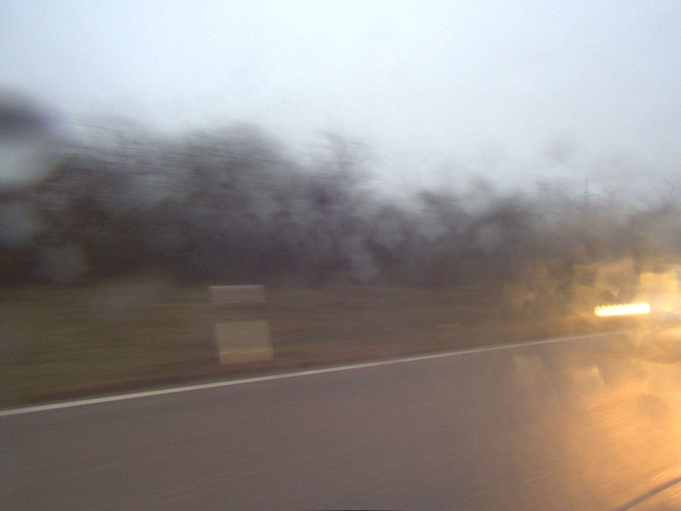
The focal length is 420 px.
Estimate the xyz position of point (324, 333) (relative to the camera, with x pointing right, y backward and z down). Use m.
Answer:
(-0.31, -8.35, 1.49)

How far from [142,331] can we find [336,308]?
395 centimetres

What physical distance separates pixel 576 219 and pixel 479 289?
6755 millimetres

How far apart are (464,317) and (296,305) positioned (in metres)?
4.32

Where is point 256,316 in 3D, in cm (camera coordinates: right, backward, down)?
(-167, -845, 118)

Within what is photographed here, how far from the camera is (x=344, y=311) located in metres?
9.41

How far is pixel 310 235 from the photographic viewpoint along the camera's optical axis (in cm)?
1148

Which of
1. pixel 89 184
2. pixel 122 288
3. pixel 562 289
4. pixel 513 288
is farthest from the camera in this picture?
pixel 562 289

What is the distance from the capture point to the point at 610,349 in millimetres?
6792

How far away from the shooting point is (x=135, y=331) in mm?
7165

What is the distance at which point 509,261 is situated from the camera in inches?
559

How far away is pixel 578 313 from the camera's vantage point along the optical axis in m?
12.4

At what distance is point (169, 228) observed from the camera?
9.44 metres

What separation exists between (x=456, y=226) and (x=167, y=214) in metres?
8.90

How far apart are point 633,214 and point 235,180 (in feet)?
64.3

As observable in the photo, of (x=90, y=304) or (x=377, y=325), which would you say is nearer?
(x=90, y=304)

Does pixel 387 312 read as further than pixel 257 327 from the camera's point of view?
Yes

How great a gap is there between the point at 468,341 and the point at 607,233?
1348cm

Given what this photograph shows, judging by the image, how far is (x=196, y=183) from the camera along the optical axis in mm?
10436

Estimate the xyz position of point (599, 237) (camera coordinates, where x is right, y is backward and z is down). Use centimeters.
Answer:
(1032, -1626, -69)

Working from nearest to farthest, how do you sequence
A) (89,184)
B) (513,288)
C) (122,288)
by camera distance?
(122,288) → (89,184) → (513,288)

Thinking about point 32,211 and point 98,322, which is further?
point 32,211

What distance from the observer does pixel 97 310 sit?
296 inches
